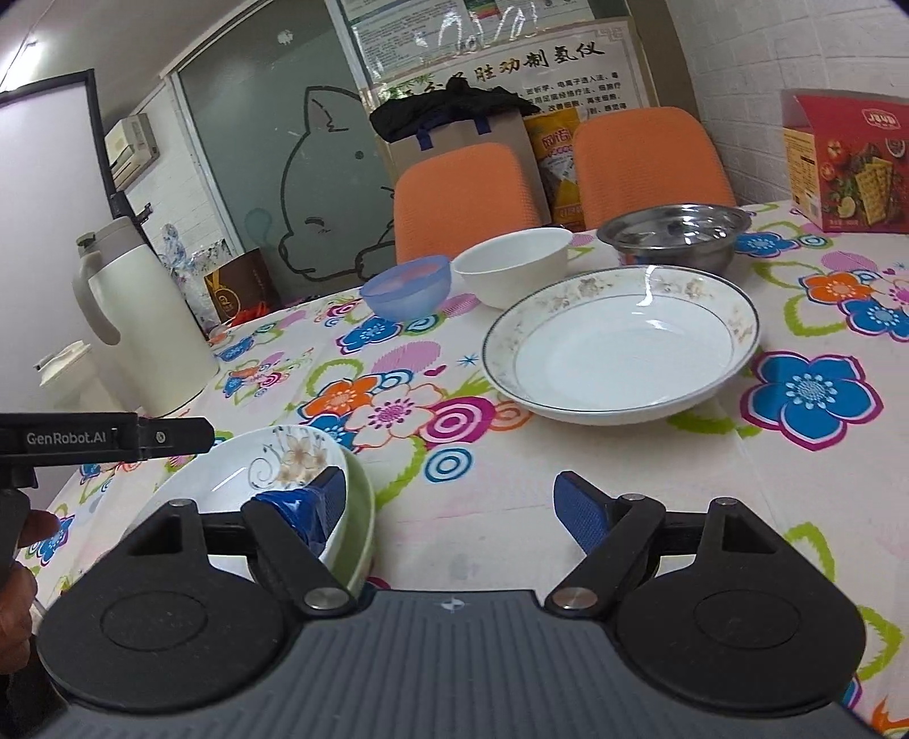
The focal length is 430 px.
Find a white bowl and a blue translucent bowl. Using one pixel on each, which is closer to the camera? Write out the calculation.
White bowl: pixel (272, 457), depth ≈ 25.0 cm
Blue translucent bowl: pixel (408, 291), depth ≈ 39.0 cm
Comparison: 25.0 < 39.0
Closer to the camera: white bowl
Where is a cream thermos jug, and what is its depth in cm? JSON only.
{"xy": [128, 296], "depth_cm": 38.9}
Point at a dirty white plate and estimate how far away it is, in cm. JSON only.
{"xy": [623, 345], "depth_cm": 27.0}
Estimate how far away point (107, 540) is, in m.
0.25
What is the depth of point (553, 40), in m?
1.01
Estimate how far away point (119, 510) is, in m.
0.29
